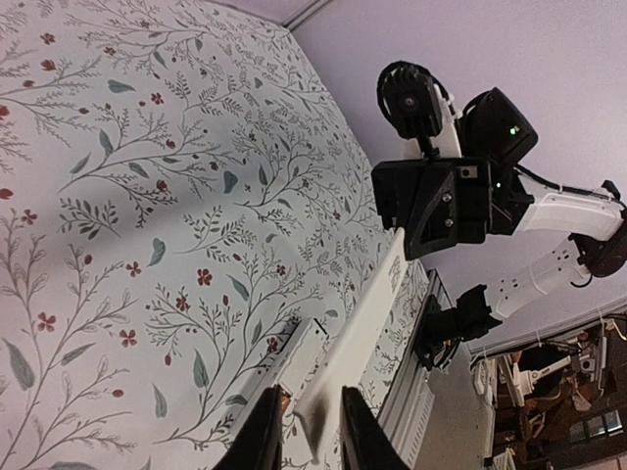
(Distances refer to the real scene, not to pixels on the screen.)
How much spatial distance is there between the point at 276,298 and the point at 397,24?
67.6 cm

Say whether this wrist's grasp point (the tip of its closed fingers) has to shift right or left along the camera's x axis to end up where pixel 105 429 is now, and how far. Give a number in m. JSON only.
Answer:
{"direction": "left", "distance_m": 0.137}

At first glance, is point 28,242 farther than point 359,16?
No

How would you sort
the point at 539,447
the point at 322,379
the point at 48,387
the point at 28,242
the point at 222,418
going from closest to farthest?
the point at 322,379, the point at 48,387, the point at 28,242, the point at 222,418, the point at 539,447

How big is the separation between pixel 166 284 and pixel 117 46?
272mm

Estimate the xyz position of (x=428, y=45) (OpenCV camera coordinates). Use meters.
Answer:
(0.267, -0.418, 0.648)

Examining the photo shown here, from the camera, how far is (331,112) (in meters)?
0.689

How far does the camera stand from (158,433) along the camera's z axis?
0.194 m

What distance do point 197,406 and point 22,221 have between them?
19.2cm

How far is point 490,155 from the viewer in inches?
11.32

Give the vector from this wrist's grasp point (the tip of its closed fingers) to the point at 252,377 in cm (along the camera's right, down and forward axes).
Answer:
(-5.4, 8.2, 18.9)

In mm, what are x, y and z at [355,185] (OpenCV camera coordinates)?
(84, -84, 623)

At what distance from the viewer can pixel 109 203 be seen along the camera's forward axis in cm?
23.8

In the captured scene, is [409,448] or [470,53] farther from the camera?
[470,53]

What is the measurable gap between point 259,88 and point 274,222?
23.9 cm

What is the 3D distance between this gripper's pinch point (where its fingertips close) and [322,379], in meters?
0.008

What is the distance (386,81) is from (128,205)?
8.88 inches

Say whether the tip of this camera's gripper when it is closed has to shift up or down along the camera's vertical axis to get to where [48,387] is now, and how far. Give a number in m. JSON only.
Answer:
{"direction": "down", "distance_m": 0.047}

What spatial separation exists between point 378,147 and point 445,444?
66.6 cm

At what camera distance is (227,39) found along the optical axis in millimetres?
477

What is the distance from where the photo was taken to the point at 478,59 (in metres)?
0.609

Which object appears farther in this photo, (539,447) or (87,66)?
(539,447)

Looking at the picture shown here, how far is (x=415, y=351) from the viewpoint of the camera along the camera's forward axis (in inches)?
21.94

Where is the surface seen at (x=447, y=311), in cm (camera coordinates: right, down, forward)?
(27.2, 16.3, 61.6)

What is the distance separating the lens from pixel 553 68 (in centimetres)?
53.5

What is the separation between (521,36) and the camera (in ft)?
1.791

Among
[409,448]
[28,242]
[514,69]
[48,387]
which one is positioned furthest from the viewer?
[514,69]
